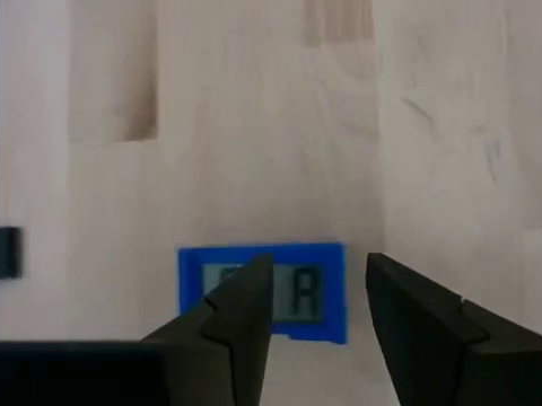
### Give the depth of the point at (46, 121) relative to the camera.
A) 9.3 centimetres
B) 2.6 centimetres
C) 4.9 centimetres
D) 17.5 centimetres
D)

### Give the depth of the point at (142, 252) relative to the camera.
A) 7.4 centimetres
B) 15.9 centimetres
B)

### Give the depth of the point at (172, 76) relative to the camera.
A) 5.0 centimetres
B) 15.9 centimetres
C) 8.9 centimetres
B)

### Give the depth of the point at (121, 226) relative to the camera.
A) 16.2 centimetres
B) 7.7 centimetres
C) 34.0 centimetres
A)

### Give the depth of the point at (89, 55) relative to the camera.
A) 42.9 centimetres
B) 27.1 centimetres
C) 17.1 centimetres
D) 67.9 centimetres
C)

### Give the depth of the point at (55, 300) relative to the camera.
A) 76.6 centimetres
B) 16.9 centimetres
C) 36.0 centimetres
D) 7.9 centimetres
B)

